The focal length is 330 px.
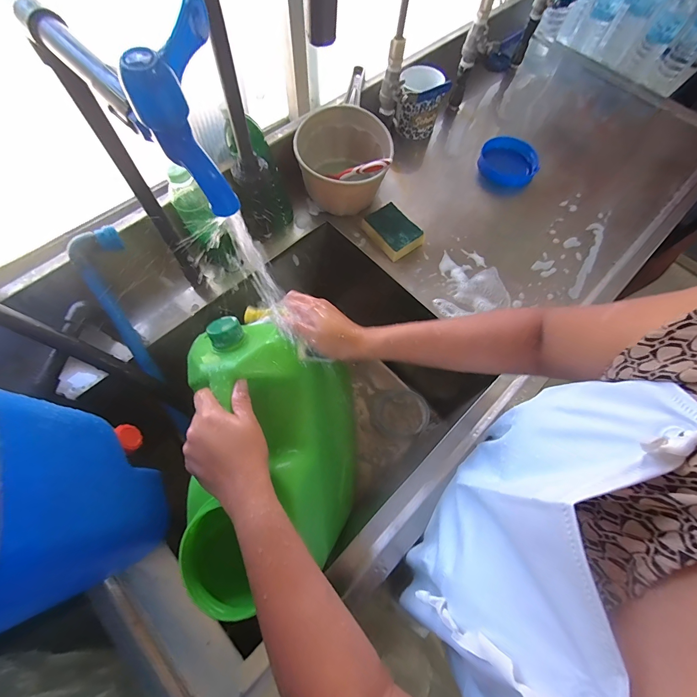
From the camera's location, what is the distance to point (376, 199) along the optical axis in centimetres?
66.3

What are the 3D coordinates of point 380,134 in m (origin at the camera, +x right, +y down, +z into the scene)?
(0.058, -0.389, 0.603)

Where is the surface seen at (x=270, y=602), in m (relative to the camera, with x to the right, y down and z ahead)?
(-0.064, 0.210, 0.276)

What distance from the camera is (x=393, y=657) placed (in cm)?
47.8

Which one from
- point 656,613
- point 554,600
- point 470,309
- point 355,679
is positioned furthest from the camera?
point 470,309

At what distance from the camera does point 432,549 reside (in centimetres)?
34.6

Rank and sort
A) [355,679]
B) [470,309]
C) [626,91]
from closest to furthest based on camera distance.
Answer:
1. [355,679]
2. [470,309]
3. [626,91]

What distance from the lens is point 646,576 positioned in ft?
0.537

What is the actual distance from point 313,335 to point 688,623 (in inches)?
13.32

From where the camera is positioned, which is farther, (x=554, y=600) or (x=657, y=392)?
(x=657, y=392)

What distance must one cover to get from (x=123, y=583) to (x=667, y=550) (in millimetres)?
529

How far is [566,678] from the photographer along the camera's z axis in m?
0.166

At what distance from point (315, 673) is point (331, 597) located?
0.173 ft

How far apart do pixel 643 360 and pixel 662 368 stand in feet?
0.049

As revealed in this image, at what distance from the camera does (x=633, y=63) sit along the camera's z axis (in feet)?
2.903

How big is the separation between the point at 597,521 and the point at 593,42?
1.297 m

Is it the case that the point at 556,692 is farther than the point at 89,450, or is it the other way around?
the point at 89,450

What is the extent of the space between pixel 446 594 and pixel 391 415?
0.573m

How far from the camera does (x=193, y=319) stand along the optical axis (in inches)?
22.13

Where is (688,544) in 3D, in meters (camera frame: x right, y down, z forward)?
(0.162, 0.093, 0.159)

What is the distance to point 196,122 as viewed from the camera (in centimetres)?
49.7

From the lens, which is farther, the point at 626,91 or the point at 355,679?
the point at 626,91

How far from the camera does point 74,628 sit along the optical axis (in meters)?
0.417
